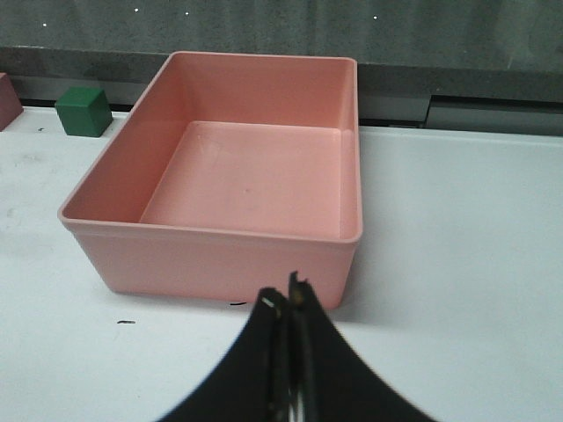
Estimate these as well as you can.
Less than 700 mm between the lens and pixel column 47, row 272?

Yes

How far does pixel column 33, row 401 lie from the point of view of this shot, in millimetres? Roughly is fine.

337 mm

Is pixel column 89, row 244 farther from the camera than pixel column 211, row 169, or is it the other way around?

Pixel column 211, row 169

Could you check which is nearer to the camera, pixel column 154, row 14 or pixel column 21, row 400?

Pixel column 21, row 400

Now find how far pixel column 211, row 169 is from pixel column 21, row 400. Use millimetres. Roughly is fine.

305 mm

what is distance between pixel column 33, row 401 and pixel column 47, row 272
Use millimetres. Roughly is fine.

131 mm

